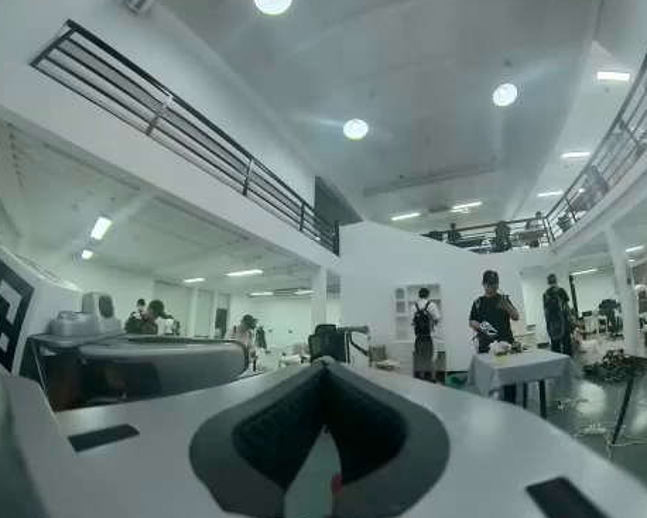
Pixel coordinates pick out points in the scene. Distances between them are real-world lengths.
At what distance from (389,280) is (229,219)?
12.370 feet

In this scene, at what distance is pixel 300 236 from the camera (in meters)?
4.237

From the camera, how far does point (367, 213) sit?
918.9 centimetres

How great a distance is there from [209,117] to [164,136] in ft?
3.172

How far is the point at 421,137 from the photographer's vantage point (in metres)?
5.671

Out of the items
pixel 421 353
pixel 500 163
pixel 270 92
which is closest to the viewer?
pixel 421 353

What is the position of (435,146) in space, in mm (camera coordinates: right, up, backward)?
(3590, 3620, -5912)

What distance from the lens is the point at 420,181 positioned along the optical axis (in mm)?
7436

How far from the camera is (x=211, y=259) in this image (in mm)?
4740

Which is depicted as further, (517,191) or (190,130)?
(517,191)

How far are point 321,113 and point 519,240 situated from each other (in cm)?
701.3

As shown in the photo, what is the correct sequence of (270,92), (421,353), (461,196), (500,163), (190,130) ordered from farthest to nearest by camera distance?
(461,196) → (500,163) → (270,92) → (421,353) → (190,130)

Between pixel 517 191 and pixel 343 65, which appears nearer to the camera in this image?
pixel 343 65

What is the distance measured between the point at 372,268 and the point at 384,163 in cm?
398.4

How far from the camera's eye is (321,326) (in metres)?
3.209

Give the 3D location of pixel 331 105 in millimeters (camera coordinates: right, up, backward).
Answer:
(188, 3844, -4656)

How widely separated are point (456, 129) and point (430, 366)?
6411 millimetres

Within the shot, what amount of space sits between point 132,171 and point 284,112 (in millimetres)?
4141

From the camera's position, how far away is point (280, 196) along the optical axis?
436.7 centimetres

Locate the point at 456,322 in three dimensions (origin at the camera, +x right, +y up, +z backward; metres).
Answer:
(2.871, -1.376, -4.080)

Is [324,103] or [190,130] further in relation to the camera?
[324,103]

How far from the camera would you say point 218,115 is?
117.33 inches

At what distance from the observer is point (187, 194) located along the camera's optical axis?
2.237m
